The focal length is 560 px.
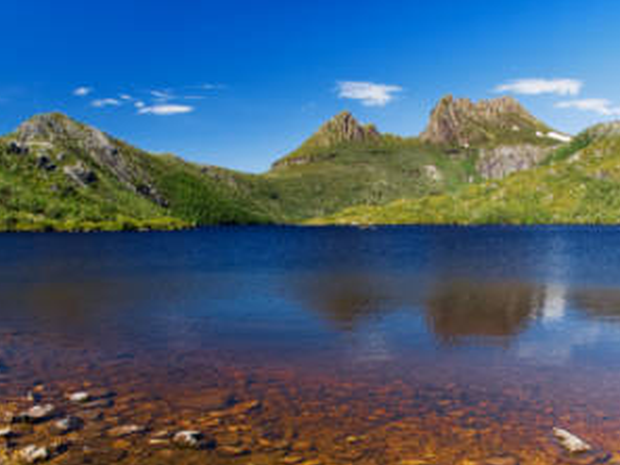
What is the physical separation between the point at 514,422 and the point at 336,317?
20.1m

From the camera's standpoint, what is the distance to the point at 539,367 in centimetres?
2158

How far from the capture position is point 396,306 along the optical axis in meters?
39.2

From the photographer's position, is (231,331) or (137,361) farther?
(231,331)

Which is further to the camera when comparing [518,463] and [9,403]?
[9,403]

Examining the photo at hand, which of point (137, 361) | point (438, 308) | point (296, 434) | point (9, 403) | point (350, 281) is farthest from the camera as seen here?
point (350, 281)

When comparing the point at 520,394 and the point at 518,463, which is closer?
the point at 518,463

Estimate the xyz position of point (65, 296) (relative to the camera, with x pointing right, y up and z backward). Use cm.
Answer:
(-1955, -547, -4853)

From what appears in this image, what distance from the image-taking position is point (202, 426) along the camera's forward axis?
1645cm

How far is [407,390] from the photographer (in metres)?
19.3

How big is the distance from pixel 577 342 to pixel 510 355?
473cm

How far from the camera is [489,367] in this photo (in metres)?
21.9

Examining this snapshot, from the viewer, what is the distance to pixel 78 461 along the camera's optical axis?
1394cm

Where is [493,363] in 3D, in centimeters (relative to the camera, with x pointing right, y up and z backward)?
(786, -561, -2255)

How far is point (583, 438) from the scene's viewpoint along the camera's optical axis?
46.2 feet

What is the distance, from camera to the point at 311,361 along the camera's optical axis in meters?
24.1

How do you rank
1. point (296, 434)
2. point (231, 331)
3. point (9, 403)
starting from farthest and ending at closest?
point (231, 331), point (9, 403), point (296, 434)

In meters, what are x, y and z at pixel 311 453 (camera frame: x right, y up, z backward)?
(0.11, -5.73, -14.16)

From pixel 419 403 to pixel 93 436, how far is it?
31.8 feet

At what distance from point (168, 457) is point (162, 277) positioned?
51.8m

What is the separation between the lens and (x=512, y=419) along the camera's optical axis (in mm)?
15872

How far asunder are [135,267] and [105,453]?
68.3 m

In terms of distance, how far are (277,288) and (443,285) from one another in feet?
51.0
